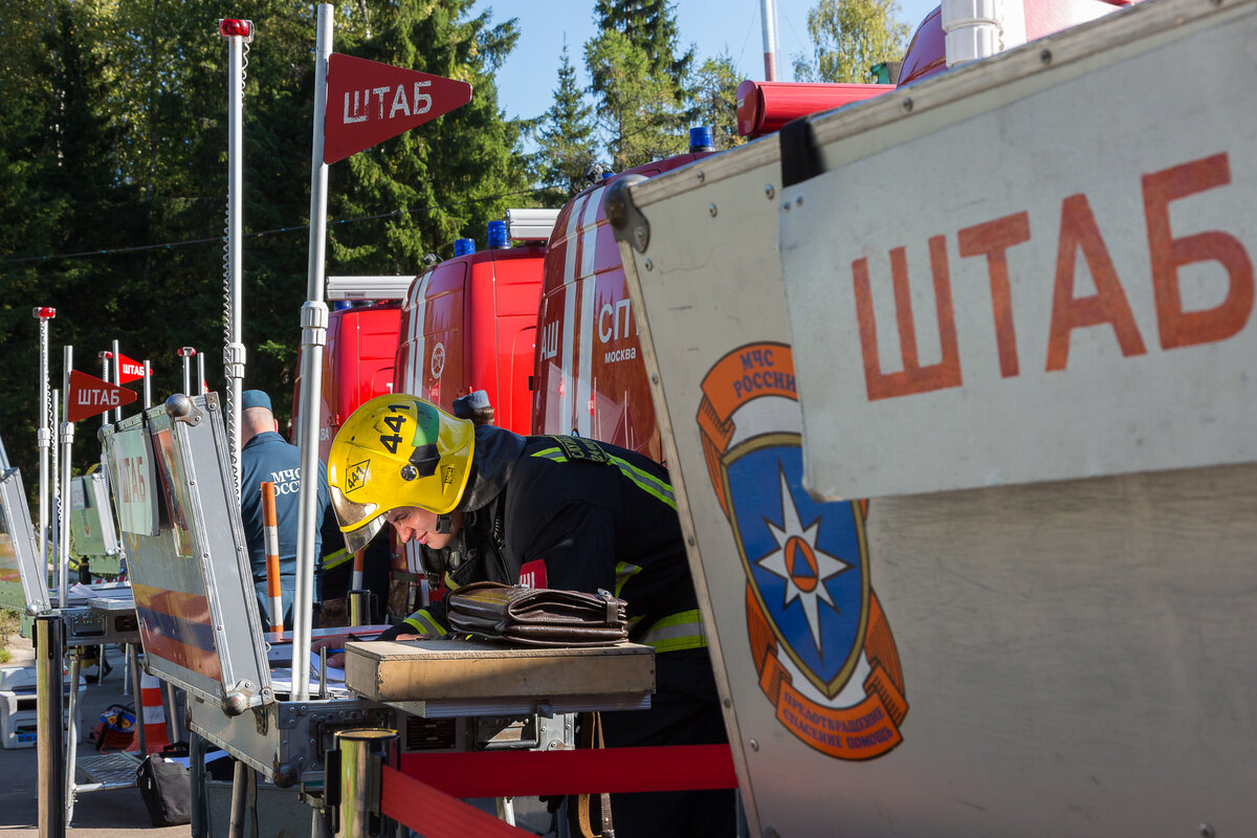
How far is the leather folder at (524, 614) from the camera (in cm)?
251.0
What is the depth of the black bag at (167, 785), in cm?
584.0
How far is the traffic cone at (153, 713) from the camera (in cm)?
648.4
